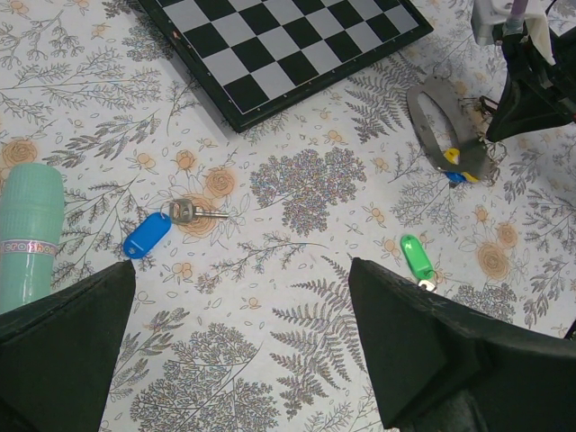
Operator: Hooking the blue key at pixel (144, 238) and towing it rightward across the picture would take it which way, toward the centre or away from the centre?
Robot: toward the centre
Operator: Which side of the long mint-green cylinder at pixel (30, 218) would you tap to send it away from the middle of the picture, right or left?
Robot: right
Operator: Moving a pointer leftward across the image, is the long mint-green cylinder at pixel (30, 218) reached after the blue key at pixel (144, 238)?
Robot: yes
